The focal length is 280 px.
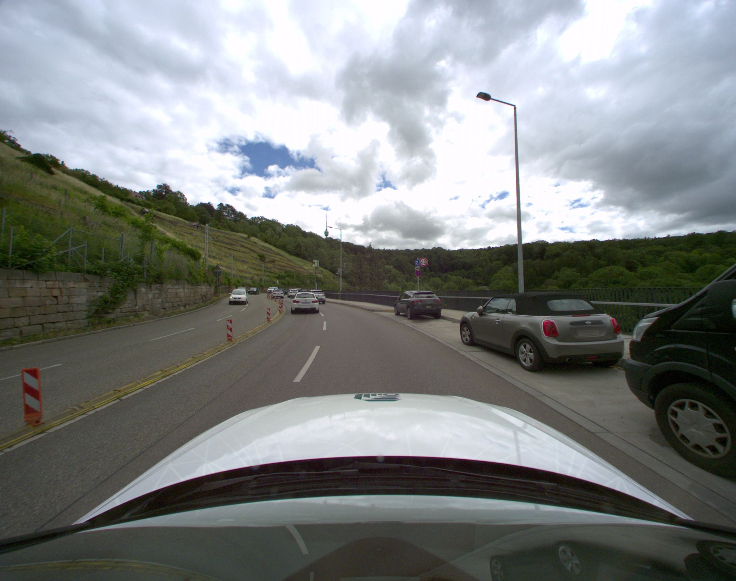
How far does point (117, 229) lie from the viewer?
21314mm

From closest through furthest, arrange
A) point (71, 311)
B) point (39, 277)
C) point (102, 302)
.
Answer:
point (39, 277) → point (71, 311) → point (102, 302)

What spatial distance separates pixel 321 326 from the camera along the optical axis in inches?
460

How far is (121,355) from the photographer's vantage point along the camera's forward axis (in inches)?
282

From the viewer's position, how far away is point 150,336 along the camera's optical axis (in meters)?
10.3

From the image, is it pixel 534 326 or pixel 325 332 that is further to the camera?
pixel 325 332

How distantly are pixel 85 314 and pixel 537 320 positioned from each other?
1566 cm

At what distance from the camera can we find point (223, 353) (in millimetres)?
6973

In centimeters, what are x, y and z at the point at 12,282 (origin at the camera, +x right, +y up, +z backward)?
(-1119, 18, -855)

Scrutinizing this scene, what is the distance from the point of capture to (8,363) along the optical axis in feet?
21.1

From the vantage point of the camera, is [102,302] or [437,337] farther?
[102,302]

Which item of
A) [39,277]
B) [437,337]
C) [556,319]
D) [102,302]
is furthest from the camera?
[102,302]

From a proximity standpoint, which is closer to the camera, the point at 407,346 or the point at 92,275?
the point at 407,346

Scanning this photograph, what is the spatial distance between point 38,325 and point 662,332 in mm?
15440

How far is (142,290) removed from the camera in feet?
47.6

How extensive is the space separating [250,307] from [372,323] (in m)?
17.3

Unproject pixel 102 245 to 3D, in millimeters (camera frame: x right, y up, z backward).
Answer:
(-13177, 2074, -13435)

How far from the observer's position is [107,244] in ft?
49.0

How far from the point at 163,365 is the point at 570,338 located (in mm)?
8026

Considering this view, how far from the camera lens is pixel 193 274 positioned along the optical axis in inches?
842

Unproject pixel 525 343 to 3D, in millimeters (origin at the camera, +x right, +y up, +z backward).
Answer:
(2857, -1011, -5160)

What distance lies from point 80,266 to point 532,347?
16595 mm

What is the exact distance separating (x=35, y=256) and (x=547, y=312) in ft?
50.3
